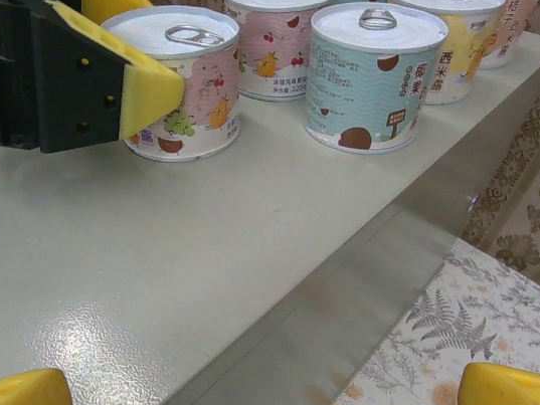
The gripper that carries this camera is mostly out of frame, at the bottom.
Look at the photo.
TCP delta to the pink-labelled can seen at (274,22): 1cm to the right / 9cm up / 21cm forward
